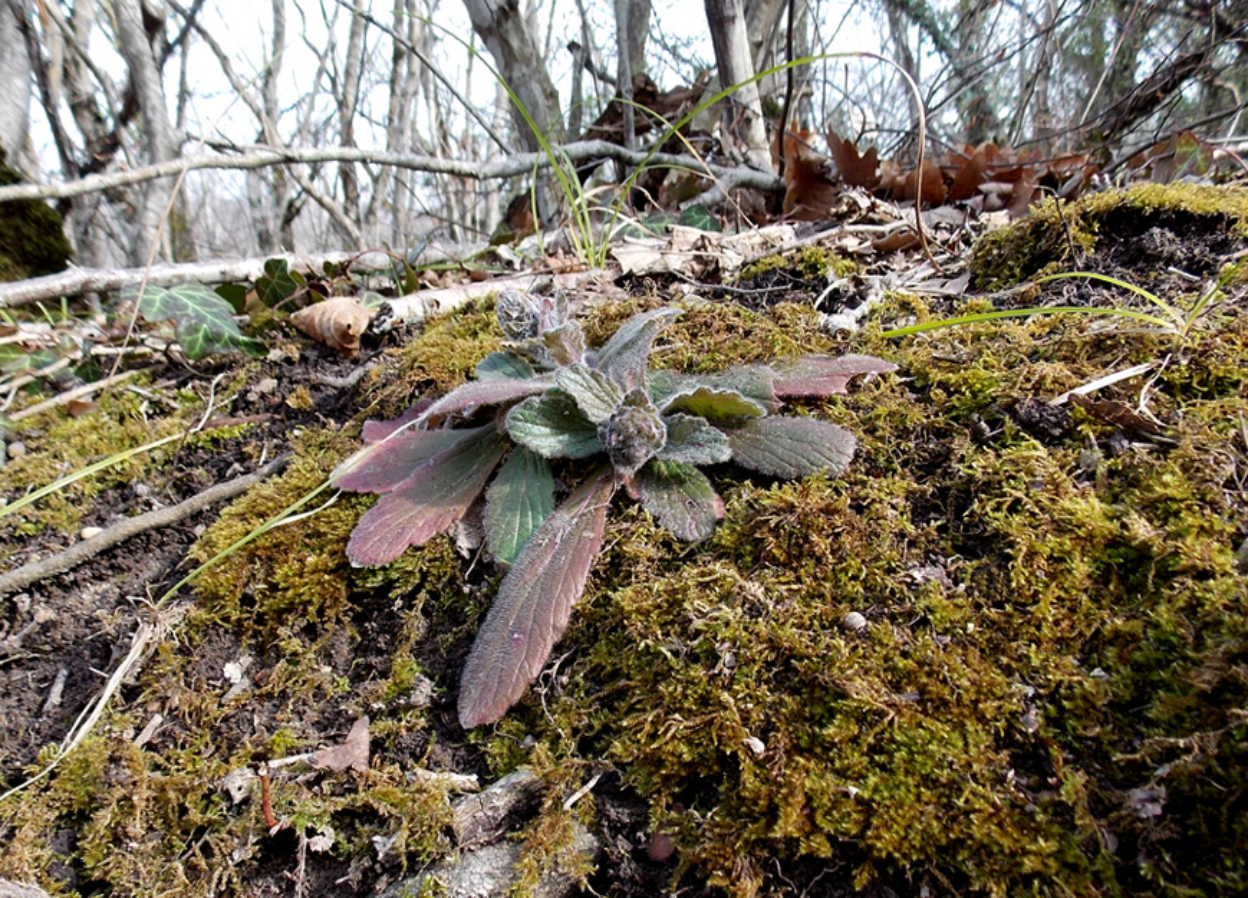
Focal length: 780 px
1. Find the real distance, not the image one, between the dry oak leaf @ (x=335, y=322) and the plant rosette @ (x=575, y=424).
12.6 cm
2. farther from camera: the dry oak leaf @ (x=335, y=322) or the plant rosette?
The dry oak leaf
